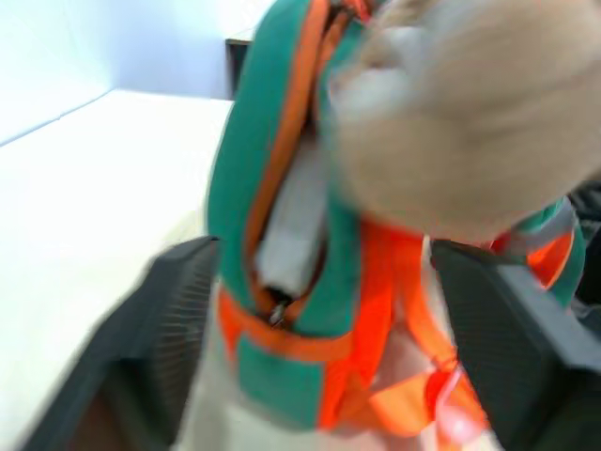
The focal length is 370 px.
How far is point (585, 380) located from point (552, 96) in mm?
53

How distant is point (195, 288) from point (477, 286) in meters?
0.06

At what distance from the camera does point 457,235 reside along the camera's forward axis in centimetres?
9.4

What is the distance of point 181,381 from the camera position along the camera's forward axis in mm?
73

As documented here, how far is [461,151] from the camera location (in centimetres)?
8.2

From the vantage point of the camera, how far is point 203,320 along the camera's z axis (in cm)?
8.7

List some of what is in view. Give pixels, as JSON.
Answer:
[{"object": "white box", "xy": [295, 231]}]

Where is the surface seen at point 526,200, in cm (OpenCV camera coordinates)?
(5.3, -0.6, 8.6)

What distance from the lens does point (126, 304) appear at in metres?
0.07

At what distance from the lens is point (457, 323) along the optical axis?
8.7 centimetres

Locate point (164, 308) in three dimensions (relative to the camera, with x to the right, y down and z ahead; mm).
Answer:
(-25, 15, 67)

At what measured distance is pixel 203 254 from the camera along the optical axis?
3.46 inches

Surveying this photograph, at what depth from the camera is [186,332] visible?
75 mm
